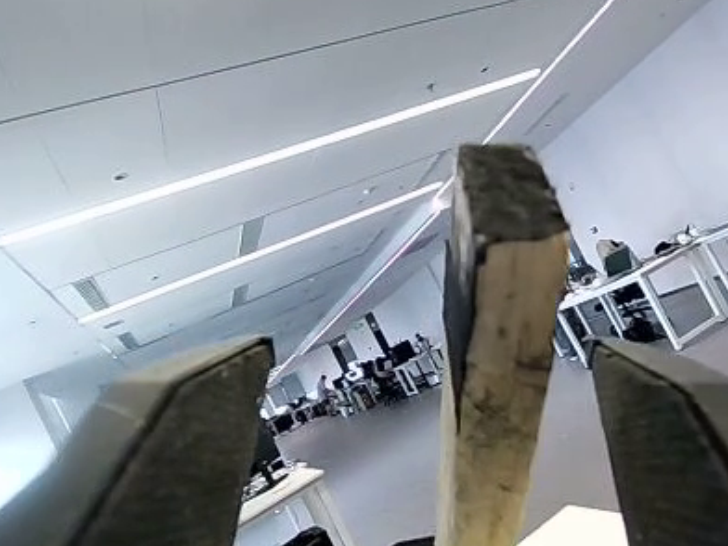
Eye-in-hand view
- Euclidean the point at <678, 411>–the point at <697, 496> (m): 0.010
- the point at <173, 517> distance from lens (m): 0.072
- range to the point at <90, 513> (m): 0.061
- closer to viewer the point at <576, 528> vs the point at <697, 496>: point at <697, 496>
